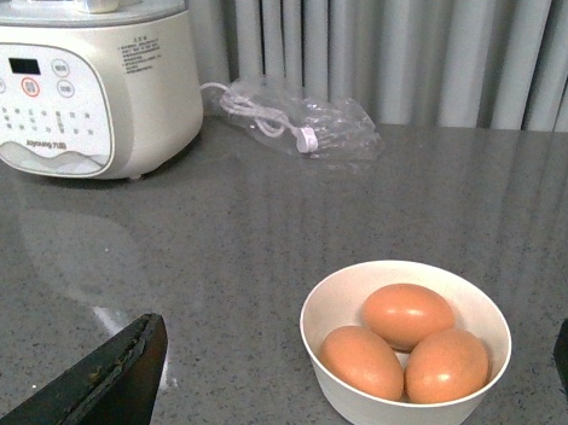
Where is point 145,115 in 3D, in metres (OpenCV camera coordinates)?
(-0.138, -0.097, 0.493)

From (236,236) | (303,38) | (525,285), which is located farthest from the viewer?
(303,38)

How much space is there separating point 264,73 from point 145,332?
0.643 m

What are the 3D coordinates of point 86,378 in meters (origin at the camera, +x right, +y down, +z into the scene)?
(-0.032, 0.027, 0.078)

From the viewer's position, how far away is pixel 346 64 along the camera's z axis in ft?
2.189

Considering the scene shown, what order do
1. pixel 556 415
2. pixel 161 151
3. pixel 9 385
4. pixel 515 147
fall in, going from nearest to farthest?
pixel 556 415 < pixel 9 385 < pixel 161 151 < pixel 515 147

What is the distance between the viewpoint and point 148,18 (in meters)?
0.475

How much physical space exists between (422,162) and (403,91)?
0.527 ft

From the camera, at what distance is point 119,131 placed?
1.565ft

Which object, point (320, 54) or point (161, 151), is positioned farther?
point (320, 54)

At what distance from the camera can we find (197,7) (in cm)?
65.5

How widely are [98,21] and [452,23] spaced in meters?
0.449

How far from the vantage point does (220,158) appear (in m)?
0.586

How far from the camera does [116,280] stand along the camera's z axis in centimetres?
38.4

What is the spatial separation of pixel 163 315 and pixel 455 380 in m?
0.205

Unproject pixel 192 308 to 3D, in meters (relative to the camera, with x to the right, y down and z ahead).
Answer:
(-0.066, 0.070, 0.352)

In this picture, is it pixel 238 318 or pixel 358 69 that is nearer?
pixel 238 318

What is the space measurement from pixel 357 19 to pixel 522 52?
225mm

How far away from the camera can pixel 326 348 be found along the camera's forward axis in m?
0.266

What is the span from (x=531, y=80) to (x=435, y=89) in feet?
0.422

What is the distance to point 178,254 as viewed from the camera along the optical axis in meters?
0.412

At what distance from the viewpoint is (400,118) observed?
70.5 cm

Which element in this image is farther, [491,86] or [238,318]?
[491,86]
